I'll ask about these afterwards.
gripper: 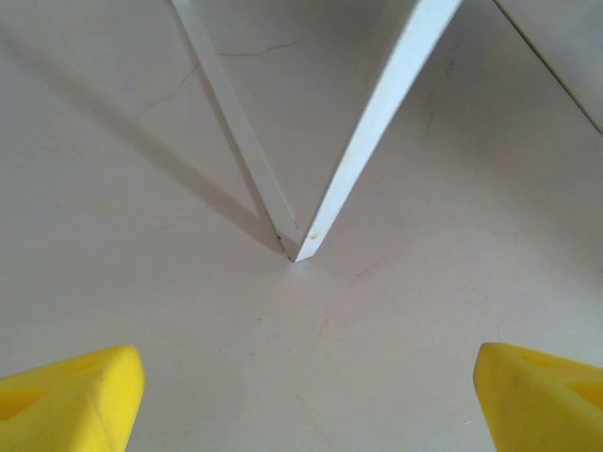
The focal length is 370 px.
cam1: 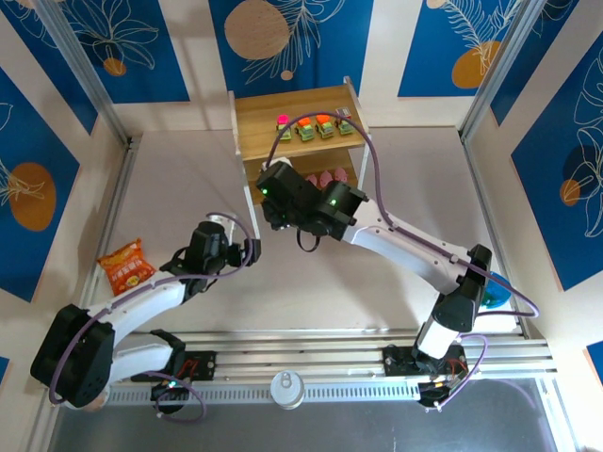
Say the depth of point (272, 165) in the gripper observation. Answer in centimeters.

Estimated at 21.5 centimeters.

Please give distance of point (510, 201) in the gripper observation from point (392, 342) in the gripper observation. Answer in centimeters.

Straight line: 13.2 centimeters.

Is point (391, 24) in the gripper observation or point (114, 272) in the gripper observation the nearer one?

It looks like point (114, 272) in the gripper observation is nearer.

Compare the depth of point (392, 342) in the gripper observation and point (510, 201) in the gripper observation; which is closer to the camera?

Point (392, 342) in the gripper observation is the nearer one.

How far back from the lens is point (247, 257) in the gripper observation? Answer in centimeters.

Looks like 18.9 centimeters.

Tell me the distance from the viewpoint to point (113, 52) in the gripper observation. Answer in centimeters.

I'd estimate 22.2 centimeters.

